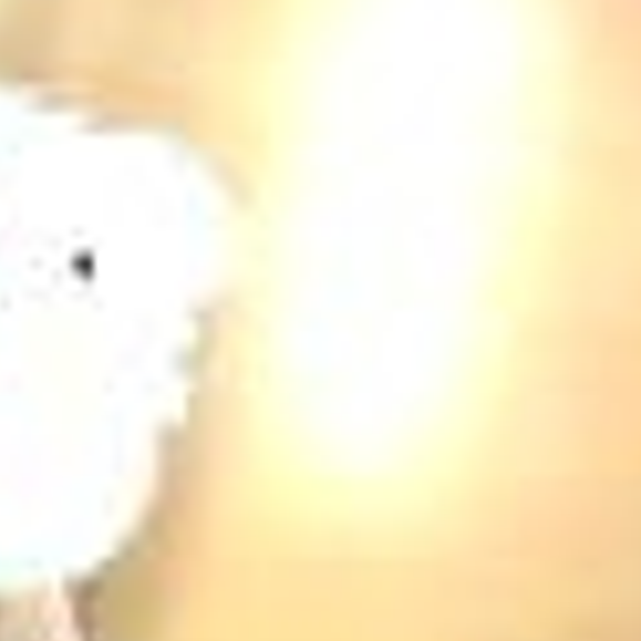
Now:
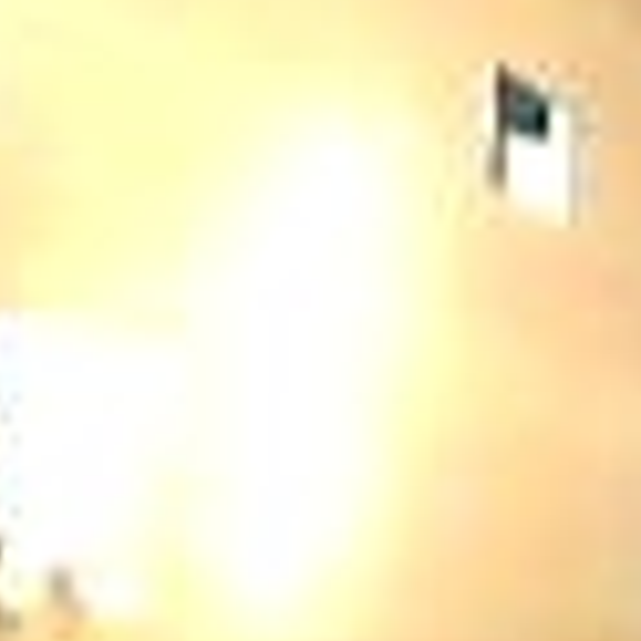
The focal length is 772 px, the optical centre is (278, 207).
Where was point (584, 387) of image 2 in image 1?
out of view
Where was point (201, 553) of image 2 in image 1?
[277, 510]
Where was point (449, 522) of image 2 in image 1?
out of view
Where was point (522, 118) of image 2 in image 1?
out of view
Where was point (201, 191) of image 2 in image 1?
out of view
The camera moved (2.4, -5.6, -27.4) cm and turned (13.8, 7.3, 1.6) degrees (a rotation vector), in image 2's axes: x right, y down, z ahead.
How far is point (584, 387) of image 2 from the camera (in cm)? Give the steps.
Match in image 1: out of view, so can't triangulate
Depth by eye ≈ 89.1 cm
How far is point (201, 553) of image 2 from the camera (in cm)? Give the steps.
Match in image 1: (277, 510)
Lens distortion: too large to triangulate
Depth by eye ≈ 55.4 cm
